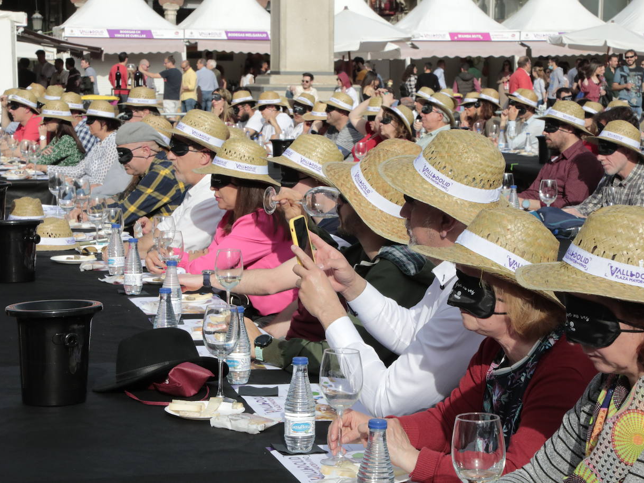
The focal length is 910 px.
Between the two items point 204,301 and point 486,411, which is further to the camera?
point 204,301

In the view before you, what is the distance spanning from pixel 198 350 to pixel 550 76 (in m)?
19.5

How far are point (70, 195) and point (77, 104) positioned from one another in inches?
224

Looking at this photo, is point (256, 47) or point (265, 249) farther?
point (256, 47)

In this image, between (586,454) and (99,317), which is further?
(99,317)

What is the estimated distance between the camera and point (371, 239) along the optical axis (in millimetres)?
3446

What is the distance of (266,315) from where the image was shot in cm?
459

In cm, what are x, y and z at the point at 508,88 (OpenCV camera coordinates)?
(390, -319, 1896)

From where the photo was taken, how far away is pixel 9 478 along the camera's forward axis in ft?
6.81

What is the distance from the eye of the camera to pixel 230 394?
108 inches

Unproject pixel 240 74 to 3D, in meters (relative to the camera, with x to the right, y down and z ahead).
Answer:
(-3.04, -6.22, 33.68)

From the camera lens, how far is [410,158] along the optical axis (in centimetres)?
330

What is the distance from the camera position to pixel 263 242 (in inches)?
183

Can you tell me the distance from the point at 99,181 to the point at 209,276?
4.27 metres

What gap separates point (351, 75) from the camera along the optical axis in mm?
21689

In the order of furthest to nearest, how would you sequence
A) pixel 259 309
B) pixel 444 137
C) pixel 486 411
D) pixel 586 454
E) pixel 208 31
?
pixel 208 31, pixel 259 309, pixel 444 137, pixel 486 411, pixel 586 454

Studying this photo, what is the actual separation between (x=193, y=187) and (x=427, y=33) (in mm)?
17189

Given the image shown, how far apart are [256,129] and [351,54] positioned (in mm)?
12661

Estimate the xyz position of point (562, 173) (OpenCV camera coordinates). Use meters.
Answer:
(2.11, -0.60, 7.95)

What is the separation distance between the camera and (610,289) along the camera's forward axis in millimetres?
1776

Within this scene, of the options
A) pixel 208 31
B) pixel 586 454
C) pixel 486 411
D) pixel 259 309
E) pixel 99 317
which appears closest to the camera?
pixel 586 454

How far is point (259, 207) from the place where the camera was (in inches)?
189

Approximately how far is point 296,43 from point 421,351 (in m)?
14.1
